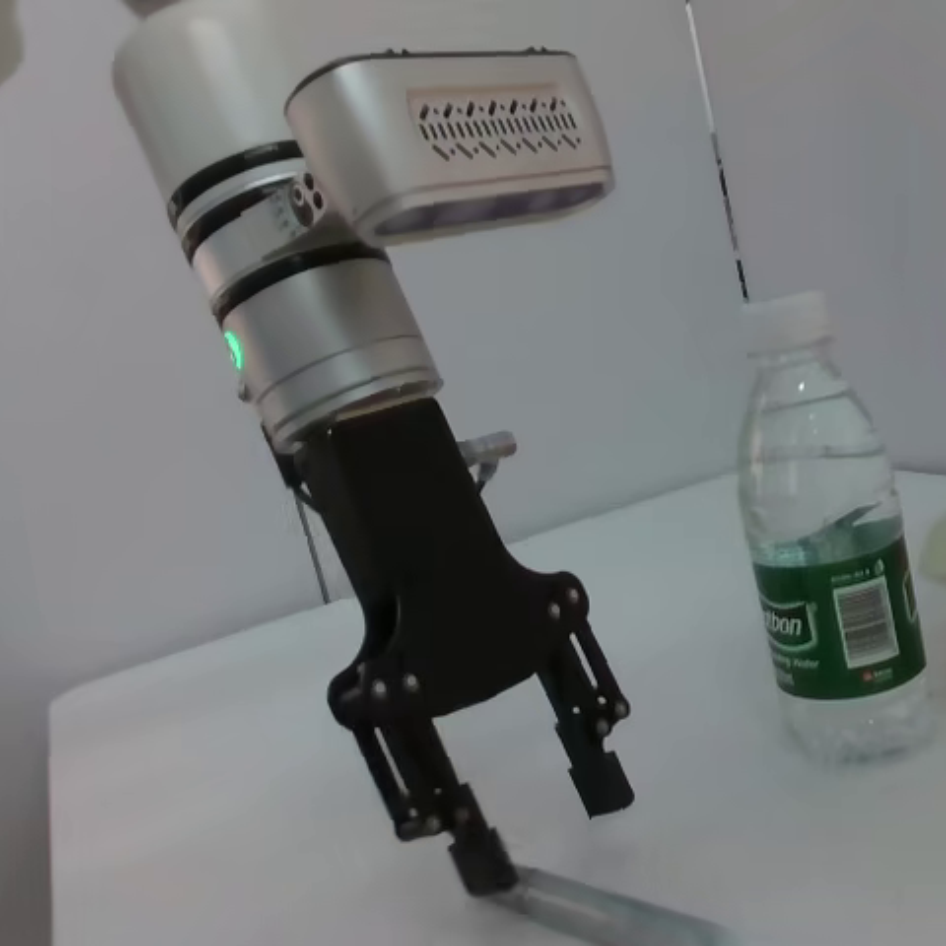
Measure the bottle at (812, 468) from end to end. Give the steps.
Physical size ≈ 17.4 cm
Edges: (781, 300), (868, 759)
Apparent size = sqrt((868 - 781)^2 + (759 - 300)^2) = 467 px
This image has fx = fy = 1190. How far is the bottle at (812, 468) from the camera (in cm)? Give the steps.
Distance from the camera = focal length * physical size / apparent size = 1190 * 17.4 / 467 = 44.3 cm
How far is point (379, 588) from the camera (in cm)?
34.1
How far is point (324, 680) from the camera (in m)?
0.701
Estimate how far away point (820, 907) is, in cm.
36.8
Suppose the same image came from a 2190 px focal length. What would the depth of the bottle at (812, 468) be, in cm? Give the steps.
Distance from the camera = focal length * physical size / apparent size = 2190 * 17.4 / 467 = 81.6 cm
